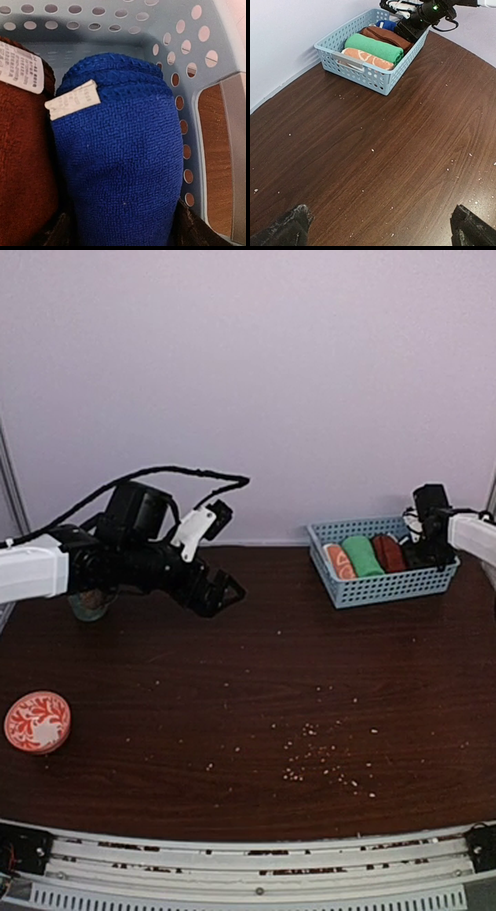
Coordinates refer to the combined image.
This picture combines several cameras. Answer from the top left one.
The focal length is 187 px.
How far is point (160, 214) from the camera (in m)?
0.065
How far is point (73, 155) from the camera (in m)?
0.065
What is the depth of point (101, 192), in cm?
6.3
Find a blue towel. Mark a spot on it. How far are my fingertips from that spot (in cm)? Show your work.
Where the fingertips would meet: at (124, 212), depth ~ 9.2 cm
Blue towel: at (119, 158), depth ~ 6.2 cm
Ahead = object depth - fingertip depth = 6.2 - 9.2 = -3.0 cm
Right of the fingertips ~ -0.2 cm
Down from the fingertips ~ -3.9 cm
Total distance = sqrt(ahead**2 + right**2 + down**2) = sqrt((-3.0)**2 + (-0.2)**2 + (-3.9)**2) = 4.9 cm
